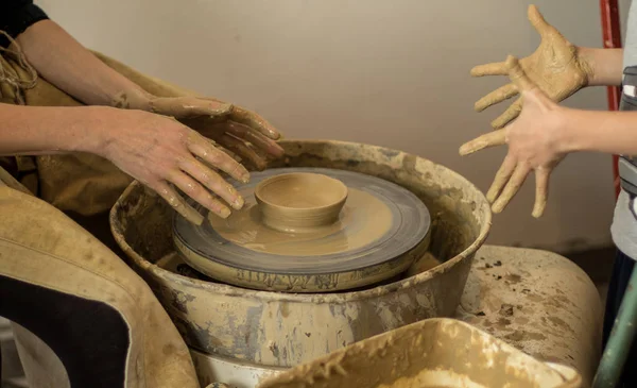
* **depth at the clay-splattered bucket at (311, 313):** 3.7 feet
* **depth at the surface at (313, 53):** 6.0 feet
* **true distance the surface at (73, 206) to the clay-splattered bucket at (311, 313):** 1.4 feet
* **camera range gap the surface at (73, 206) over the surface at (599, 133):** 1.0 feet
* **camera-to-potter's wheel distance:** 4.1 feet
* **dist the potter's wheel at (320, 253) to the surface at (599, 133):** 1.2 feet
